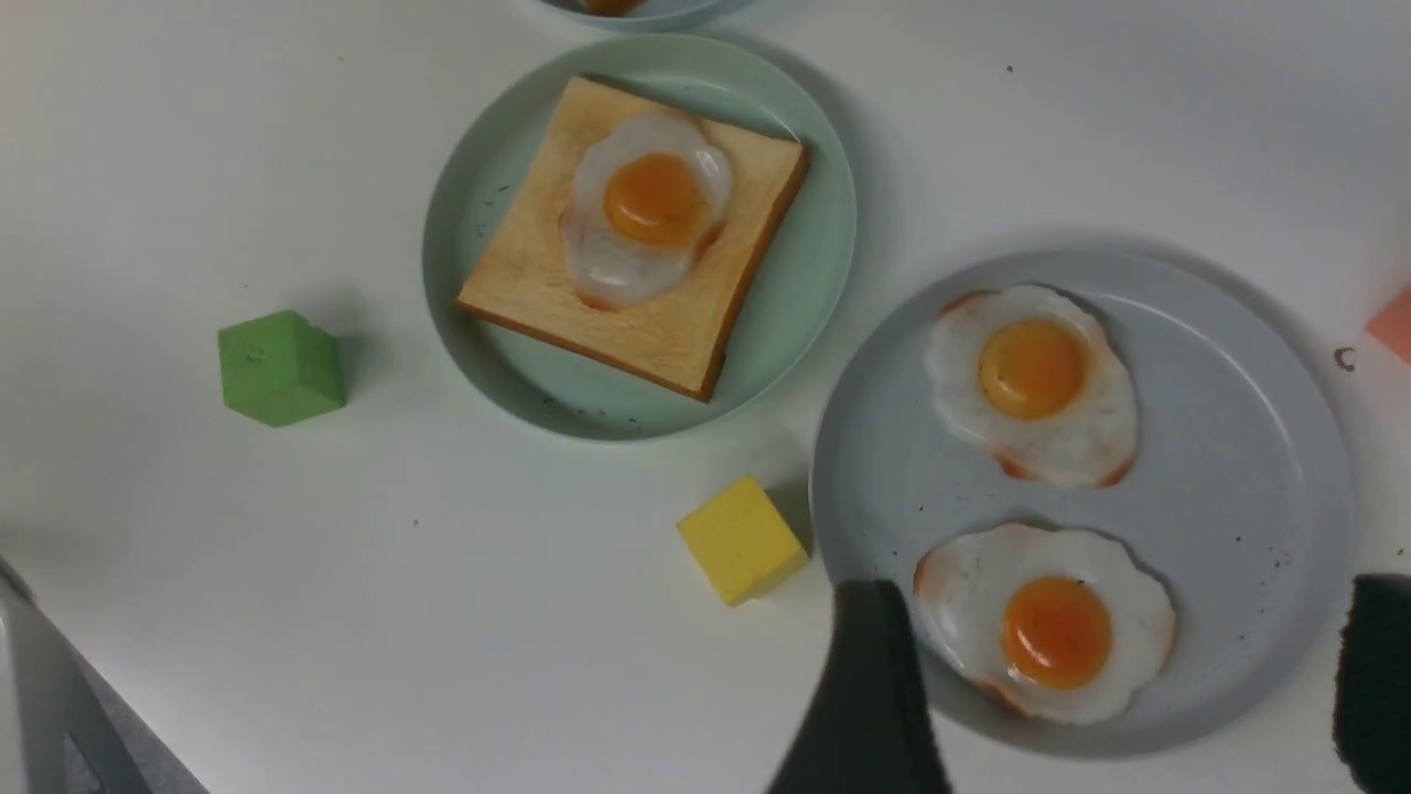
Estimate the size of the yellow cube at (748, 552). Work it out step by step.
Real size ≈ 3.9 cm
Edge pixels: (712, 499), (772, 587)
Size in the image = √((772 - 712)² + (587 - 499)²) = 107 px
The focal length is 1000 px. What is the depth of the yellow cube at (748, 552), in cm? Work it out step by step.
Distance from the camera = focal length · real size / size in the image = 1000 · 3.9 / 107 = 36.4 cm
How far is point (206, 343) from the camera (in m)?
0.469
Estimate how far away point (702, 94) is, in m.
0.453
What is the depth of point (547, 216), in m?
0.431
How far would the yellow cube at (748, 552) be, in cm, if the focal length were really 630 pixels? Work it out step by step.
Distance from the camera = focal length · real size / size in the image = 630 · 3.9 / 107 = 23.0 cm
